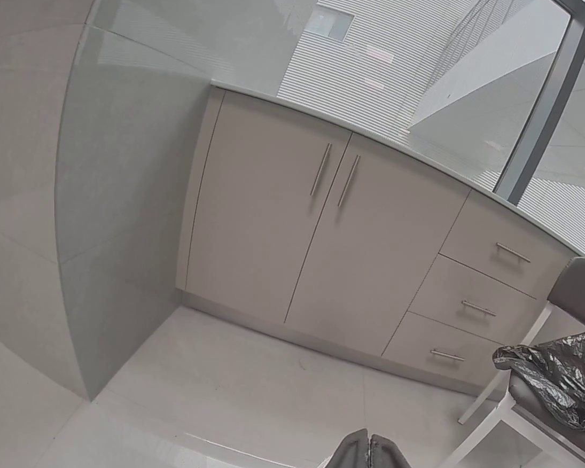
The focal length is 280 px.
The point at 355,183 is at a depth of 77 cm.
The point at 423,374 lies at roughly 95 cm from the camera.
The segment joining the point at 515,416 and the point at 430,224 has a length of 57 cm.
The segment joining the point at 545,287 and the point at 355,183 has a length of 77 cm.
